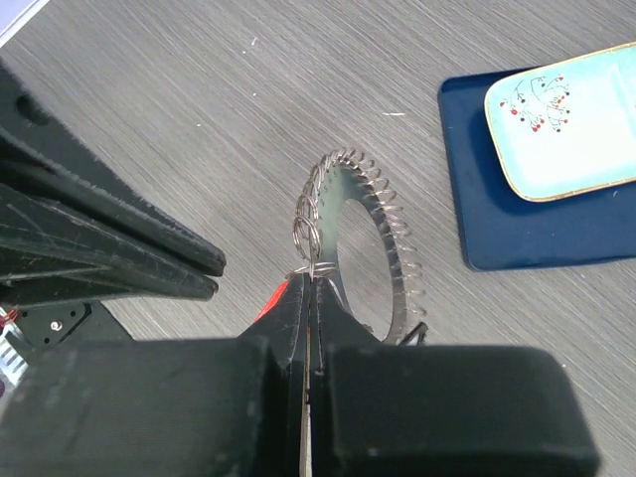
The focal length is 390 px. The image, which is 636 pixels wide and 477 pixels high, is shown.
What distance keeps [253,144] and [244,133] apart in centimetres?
1.7

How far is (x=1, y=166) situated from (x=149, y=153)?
1.152 feet

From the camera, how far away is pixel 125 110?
0.449 metres

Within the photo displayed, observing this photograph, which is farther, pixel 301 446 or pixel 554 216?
pixel 554 216

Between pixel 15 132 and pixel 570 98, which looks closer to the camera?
pixel 15 132

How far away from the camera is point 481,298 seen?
387mm

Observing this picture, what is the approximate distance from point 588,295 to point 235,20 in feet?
1.595

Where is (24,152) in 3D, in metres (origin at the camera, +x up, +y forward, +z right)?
(0.024, 0.108, -0.083)

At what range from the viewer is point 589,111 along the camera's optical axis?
15.52 inches

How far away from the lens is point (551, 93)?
1.306ft

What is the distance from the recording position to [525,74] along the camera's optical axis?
388mm

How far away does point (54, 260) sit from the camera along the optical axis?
0.128 metres

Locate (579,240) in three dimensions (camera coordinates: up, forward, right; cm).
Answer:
(-0.3, 38.5, 26.0)

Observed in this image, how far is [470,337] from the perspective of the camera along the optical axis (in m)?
0.383

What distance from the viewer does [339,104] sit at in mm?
429

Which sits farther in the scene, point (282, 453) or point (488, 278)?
point (488, 278)

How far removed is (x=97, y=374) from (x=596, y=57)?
0.501 meters
